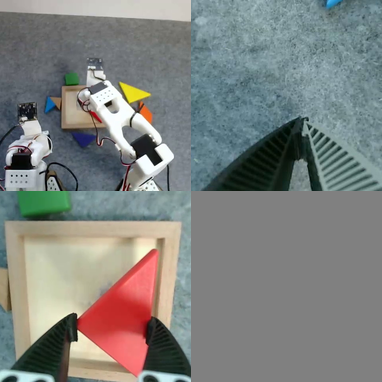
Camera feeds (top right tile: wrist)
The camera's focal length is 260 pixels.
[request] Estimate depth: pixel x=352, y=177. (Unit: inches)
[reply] About 3.3 in.
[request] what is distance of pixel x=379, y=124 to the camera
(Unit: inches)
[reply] About 5.2 in.
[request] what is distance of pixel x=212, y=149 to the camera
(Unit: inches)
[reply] About 5.4 in.
